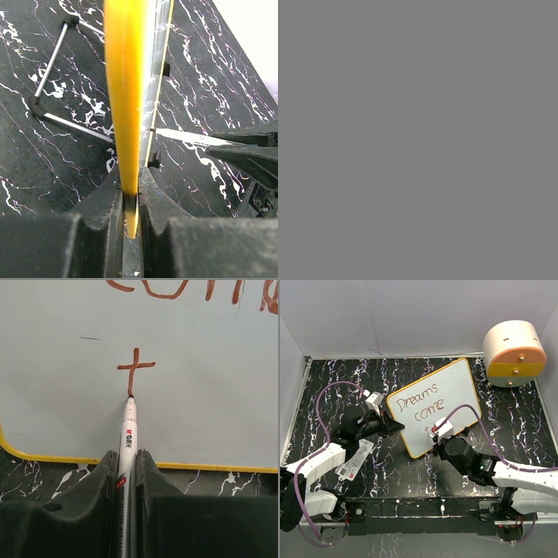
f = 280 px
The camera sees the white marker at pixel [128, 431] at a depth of one hundred fifty-seven millimetres.
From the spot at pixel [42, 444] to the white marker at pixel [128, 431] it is ninety-seven millimetres.
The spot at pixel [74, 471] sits two hundred forty-nine millimetres from the camera.
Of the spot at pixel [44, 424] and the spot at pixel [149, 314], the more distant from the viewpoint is the spot at pixel [44, 424].
